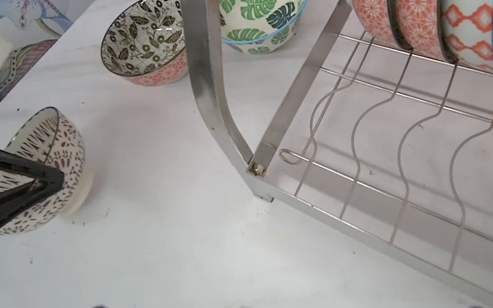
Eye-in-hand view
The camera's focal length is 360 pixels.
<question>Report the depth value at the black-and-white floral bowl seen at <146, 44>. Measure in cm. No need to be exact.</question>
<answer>The camera is 45 cm from the black-and-white floral bowl seen at <146, 44>.</answer>
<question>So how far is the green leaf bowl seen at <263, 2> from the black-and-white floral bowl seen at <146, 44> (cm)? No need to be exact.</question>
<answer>Looks like 15 cm.</answer>
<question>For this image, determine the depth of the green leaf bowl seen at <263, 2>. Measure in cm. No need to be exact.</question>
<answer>43 cm from the camera.</answer>
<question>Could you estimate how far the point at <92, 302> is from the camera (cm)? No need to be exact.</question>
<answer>Somewhere near 34 cm.</answer>
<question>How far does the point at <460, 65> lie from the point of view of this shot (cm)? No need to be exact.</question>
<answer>27 cm.</answer>
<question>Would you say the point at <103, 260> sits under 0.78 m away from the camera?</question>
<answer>Yep</answer>
